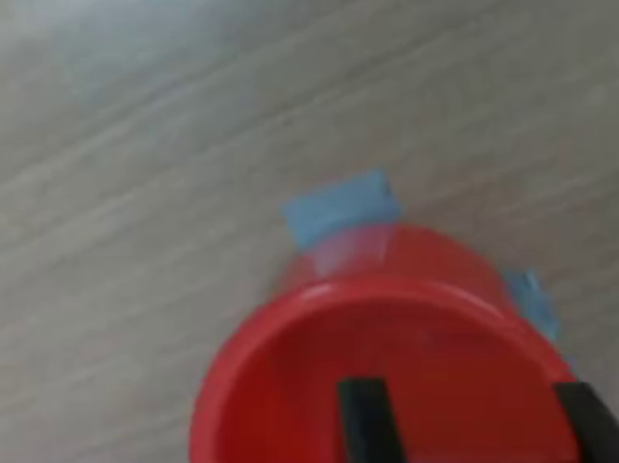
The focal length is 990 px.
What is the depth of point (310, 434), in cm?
30.3
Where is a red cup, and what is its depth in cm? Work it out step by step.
Location: (339, 300)
Opposite edges: (217, 354), (558, 354)
Apparent span = 558 - 217 = 341 px
Real span ~ 7.8 cm
Distance = focal length * real span / apparent span = 990 * 7.8 / 341 = 22.6 cm
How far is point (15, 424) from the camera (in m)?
0.329
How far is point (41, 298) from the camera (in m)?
0.321
